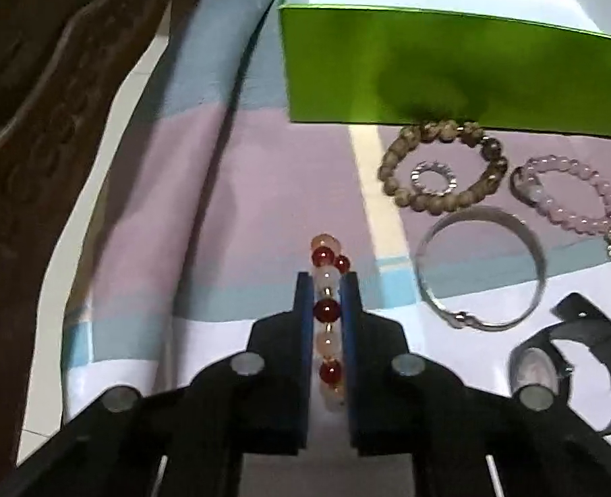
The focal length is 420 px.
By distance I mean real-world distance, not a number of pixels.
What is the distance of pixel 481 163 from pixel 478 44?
0.205ft

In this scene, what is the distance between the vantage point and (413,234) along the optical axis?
0.18m

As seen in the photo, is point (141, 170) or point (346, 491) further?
point (141, 170)

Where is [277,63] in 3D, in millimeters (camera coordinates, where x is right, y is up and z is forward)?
(-18, 113, 237)

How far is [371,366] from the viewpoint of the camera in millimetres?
80

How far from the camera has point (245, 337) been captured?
159mm

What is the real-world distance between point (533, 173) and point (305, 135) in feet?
0.40

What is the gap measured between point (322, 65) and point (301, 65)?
0.40 inches

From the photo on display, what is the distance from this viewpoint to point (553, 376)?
0.13 m

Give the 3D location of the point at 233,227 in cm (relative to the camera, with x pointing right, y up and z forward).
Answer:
(-3.2, 0.9, 18.2)

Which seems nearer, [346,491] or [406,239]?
[346,491]

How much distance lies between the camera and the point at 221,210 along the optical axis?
18.6 centimetres

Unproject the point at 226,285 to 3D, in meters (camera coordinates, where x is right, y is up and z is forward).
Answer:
(-0.033, -0.016, 0.169)

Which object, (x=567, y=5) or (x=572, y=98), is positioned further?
(x=567, y=5)

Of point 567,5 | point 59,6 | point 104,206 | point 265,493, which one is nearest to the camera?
point 59,6

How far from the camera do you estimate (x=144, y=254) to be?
14.4cm

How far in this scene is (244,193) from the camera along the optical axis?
0.629 feet

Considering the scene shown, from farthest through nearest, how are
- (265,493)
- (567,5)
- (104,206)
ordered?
(567,5)
(104,206)
(265,493)

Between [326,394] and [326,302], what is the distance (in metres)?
0.04

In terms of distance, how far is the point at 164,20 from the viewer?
19.1cm

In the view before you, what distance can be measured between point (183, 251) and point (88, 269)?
1.53 inches

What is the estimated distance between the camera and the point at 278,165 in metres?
0.20

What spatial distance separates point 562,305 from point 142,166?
193 millimetres
